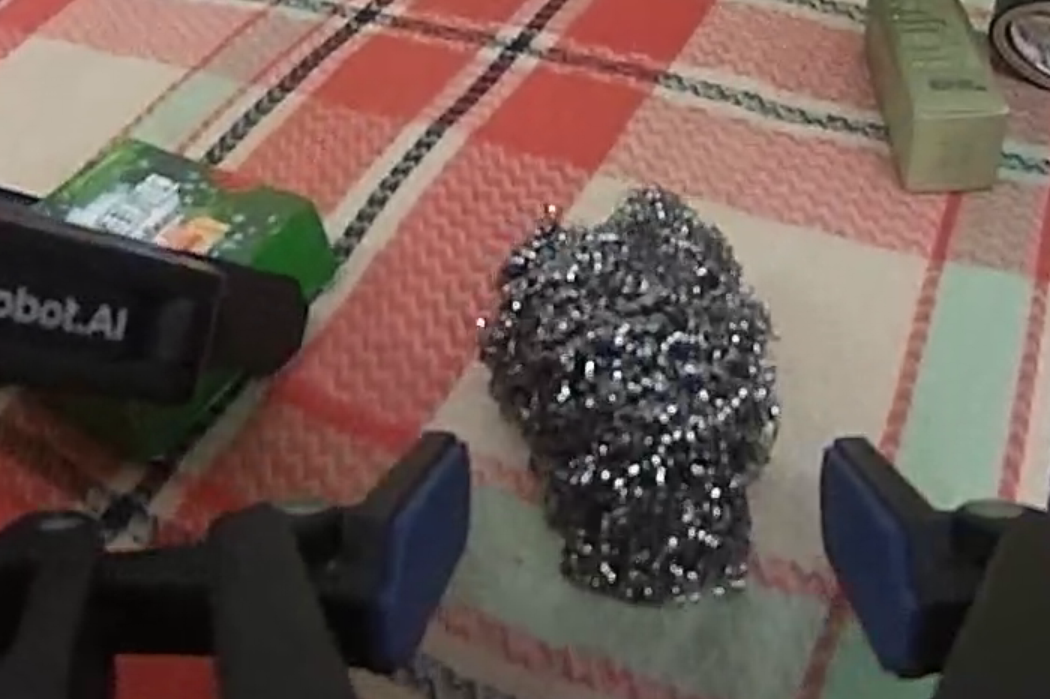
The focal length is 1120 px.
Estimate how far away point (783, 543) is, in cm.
17.5
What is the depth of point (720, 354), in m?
0.152
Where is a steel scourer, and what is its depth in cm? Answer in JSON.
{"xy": [639, 386], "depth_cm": 14.8}
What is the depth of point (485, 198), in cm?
24.7
